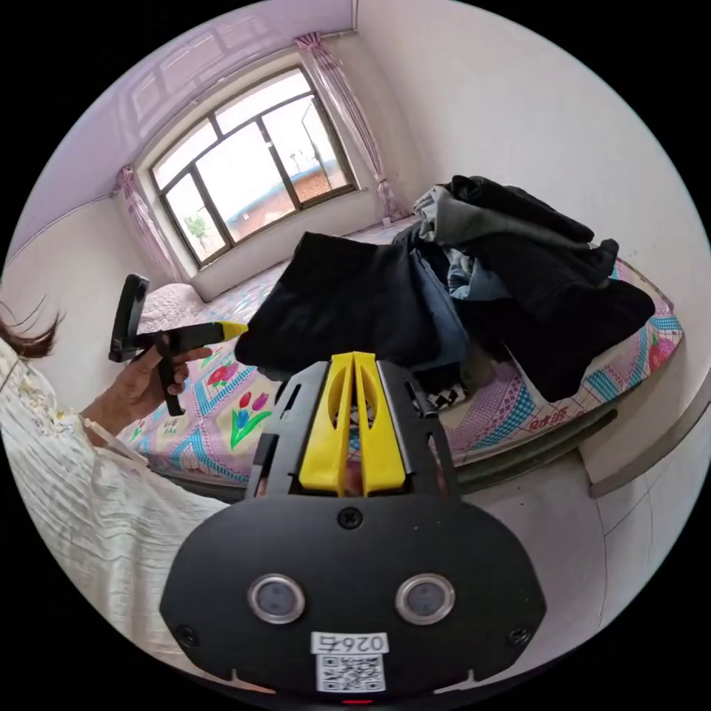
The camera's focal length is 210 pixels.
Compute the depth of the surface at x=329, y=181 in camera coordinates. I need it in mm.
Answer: 1324 millimetres
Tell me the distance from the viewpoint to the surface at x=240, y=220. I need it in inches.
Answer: 58.2 inches
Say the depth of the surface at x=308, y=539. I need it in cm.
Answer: 4.0 centimetres
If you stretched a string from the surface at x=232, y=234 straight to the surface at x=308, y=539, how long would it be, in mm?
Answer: 2262 millimetres
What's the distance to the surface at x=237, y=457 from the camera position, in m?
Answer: 0.326 metres
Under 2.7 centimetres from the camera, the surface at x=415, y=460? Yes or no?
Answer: no
